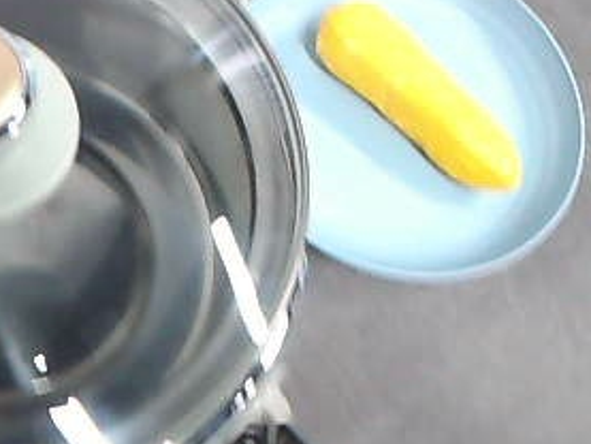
The length of the yellow corn is about 13.6 cm.
The yellow corn is approximately 3.8 cm in width.
The distance between the lens and the plate is 51.6 cm.
Looking through the camera, the yellow corn is about 50.9 cm away.
